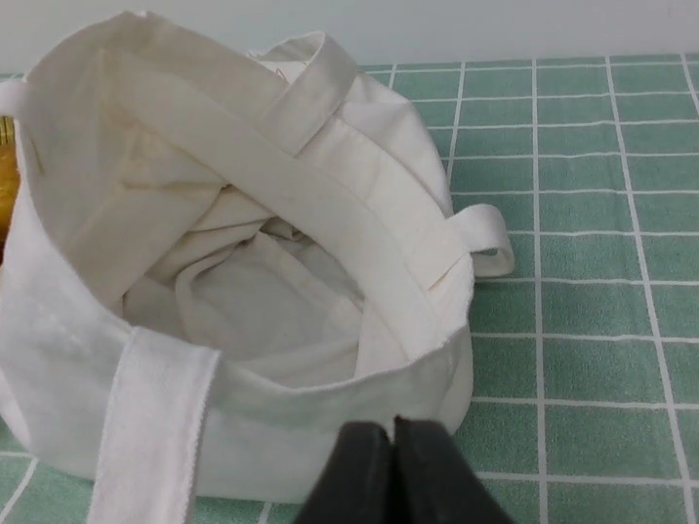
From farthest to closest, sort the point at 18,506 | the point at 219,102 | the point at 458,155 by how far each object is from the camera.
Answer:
1. the point at 458,155
2. the point at 219,102
3. the point at 18,506

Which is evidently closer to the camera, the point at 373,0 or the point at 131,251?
the point at 131,251

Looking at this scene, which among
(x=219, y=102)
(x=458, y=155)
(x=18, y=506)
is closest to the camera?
(x=18, y=506)

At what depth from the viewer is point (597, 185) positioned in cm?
47.9

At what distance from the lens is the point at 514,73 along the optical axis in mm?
607

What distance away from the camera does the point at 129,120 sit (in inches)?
15.10

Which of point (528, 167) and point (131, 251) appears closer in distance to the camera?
point (131, 251)

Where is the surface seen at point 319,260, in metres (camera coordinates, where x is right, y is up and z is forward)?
(-0.014, 0.001, 0.419)

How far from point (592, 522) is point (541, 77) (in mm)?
371

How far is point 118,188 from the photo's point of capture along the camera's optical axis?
37.8cm

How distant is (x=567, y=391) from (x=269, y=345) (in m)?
0.12

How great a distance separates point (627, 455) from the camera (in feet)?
1.06

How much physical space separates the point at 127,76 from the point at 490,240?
0.17 meters

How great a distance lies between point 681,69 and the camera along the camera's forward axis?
23.23 inches

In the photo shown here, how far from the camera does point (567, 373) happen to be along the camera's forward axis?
1.180 ft

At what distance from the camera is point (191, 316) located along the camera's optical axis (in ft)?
1.27

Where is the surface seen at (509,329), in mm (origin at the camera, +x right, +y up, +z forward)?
(69, -29, 385)

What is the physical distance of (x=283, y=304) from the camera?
1.316 feet

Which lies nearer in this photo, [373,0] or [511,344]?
[511,344]

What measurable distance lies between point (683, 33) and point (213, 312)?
0.40 meters

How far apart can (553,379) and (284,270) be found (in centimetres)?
13.4

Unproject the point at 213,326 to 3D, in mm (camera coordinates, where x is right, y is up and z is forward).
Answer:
(-60, -28, 387)

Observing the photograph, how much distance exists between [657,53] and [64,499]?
49.4 cm
